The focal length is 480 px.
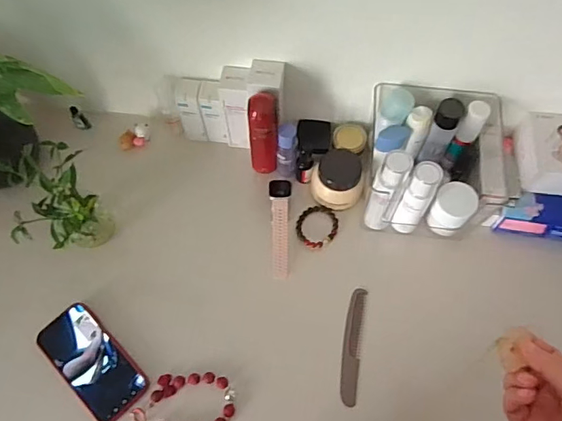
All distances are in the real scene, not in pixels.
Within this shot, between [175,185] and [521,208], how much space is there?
544 mm

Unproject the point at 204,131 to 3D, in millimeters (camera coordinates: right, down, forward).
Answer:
(-128, -132, 794)

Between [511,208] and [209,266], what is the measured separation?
1.530 feet

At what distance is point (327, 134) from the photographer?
789 millimetres

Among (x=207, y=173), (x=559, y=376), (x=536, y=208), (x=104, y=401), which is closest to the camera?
(x=559, y=376)

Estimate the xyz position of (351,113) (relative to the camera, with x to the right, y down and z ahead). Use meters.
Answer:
(0.115, -0.159, 0.780)

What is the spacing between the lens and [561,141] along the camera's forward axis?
2.234 feet

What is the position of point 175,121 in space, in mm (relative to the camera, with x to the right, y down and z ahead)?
(-177, -149, 796)

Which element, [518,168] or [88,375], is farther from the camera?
[518,168]

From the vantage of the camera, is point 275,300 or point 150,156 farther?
point 150,156

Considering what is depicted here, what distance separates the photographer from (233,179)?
789mm

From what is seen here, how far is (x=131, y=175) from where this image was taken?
80.9cm

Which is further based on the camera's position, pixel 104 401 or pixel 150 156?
pixel 150 156

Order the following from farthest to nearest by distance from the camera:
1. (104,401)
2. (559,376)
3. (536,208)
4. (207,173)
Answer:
(207,173) → (536,208) → (104,401) → (559,376)

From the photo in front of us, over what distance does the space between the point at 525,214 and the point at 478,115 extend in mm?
165

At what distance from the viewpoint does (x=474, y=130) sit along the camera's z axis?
68.8 centimetres

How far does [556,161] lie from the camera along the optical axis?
2.190ft

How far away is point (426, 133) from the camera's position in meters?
0.703

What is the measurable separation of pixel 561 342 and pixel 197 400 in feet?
1.909

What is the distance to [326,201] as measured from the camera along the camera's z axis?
0.753 metres

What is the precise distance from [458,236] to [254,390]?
1.235 ft

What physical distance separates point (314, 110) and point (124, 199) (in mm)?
350

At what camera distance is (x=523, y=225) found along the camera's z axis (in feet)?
2.326
